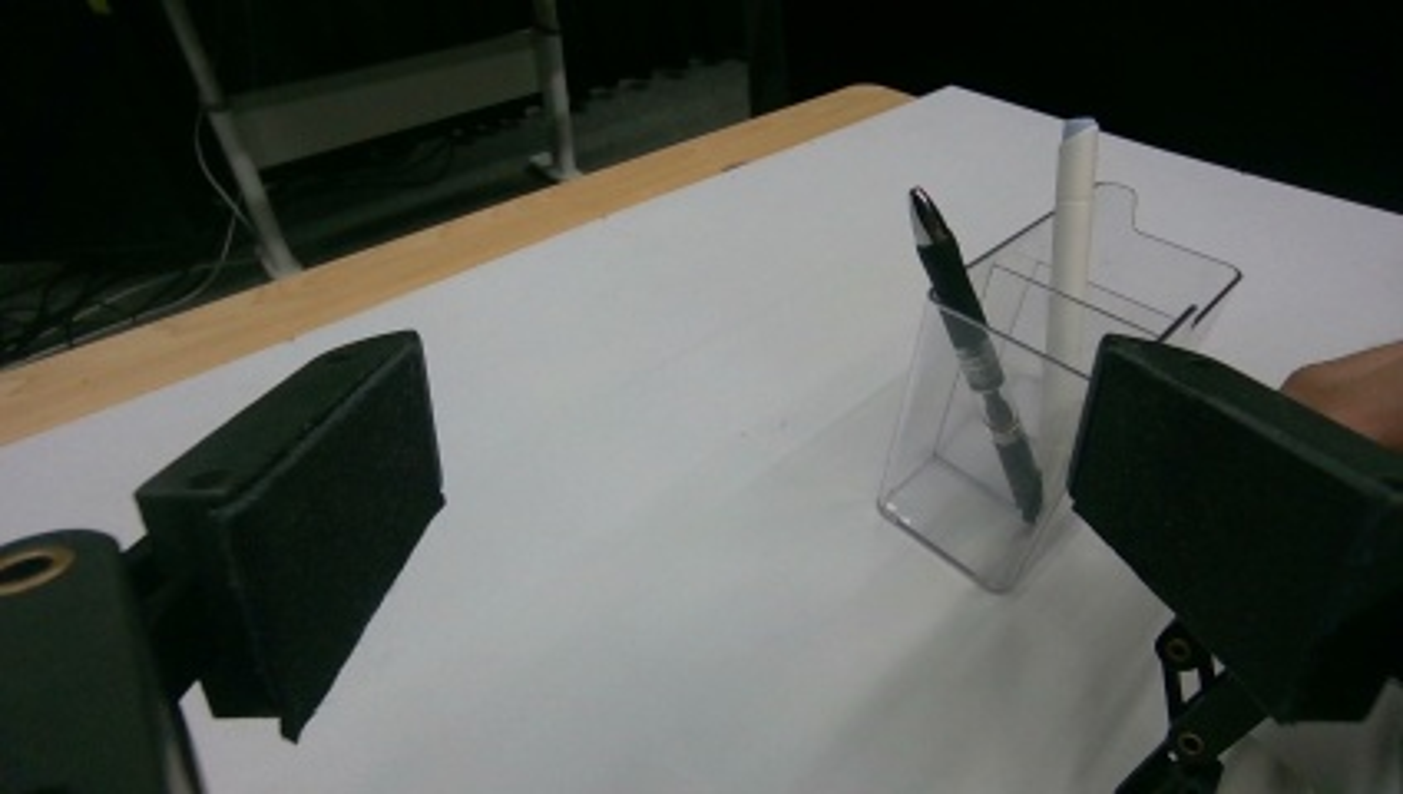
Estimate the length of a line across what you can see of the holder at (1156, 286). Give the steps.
Actual span: about 15.5 cm
Edges: (910, 535), (1133, 227)
Span in pixels = sqrt((1133 - 910)^2 + (535 - 227)^2) = 380 px
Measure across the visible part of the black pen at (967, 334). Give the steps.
Actual span: about 11.2 cm
Edges: (913, 188), (1035, 514)
Span in pixels = sqrt((1035 - 913)^2 + (514 - 188)^2) = 348 px
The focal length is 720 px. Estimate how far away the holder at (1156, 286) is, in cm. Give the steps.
Depth = focal length * actual span / span in pixels = 720 * 15.5 / 380 = 29.4 cm
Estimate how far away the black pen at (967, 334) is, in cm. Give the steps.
Depth = focal length * actual span / span in pixels = 720 * 11.2 / 348 = 23.2 cm
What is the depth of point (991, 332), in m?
0.21
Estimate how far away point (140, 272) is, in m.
1.68
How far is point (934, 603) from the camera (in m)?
0.26
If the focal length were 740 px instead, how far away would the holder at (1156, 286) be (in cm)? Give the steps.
Depth = focal length * actual span / span in pixels = 740 * 15.5 / 380 = 30.2 cm
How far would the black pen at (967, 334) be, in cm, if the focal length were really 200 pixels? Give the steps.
Depth = focal length * actual span / span in pixels = 200 * 11.2 / 348 = 6.4 cm
